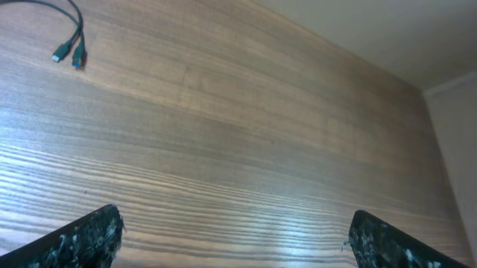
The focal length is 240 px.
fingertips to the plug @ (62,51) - 427 millimetres.
